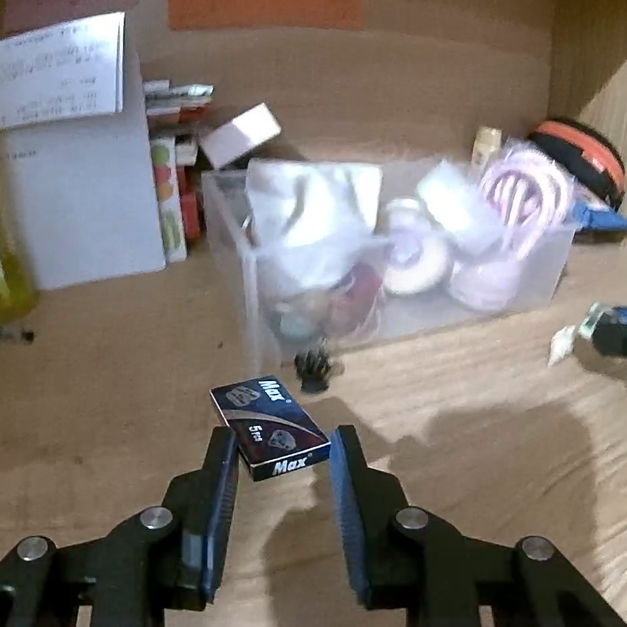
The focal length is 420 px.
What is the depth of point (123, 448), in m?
0.193
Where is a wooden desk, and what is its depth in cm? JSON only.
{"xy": [456, 437], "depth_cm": 19.6}
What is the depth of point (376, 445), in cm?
19.4
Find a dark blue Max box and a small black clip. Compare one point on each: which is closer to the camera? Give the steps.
Dark blue Max box: at (271, 430), depth ≈ 13.1 cm
Small black clip: at (317, 366), depth ≈ 22.4 cm
Depths: 13.1 < 22.4
Answer: dark blue Max box
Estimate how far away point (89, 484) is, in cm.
17.4
